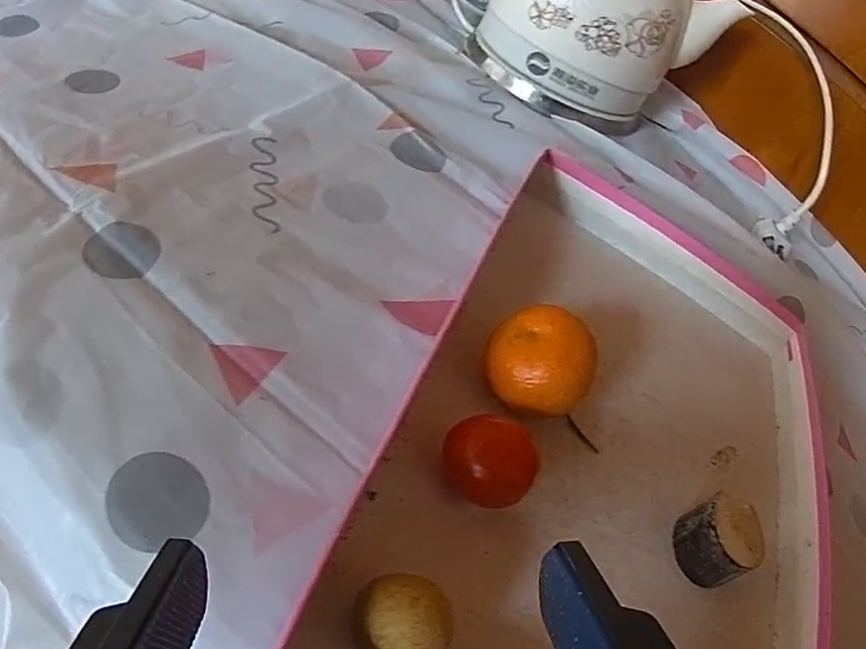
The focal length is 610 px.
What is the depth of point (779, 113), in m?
0.411
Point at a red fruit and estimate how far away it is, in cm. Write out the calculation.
Position in the image: (491, 460)
Opposite edges: (443, 445), (536, 476)
Span in pixels = √((536 - 443)² + (476 - 445)²) = 98 px
True span ≈ 3.0 cm
Depth = focal length × true span / span in pixels = 610 × 3.0 / 98 = 18.7 cm
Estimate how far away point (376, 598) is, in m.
0.149
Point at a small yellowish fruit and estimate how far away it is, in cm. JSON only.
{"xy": [404, 621], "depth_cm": 14.4}
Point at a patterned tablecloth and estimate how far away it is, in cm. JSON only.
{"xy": [59, 251], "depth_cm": 20.4}
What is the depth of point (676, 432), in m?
0.245
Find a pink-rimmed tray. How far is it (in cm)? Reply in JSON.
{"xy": [809, 391], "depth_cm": 25.9}
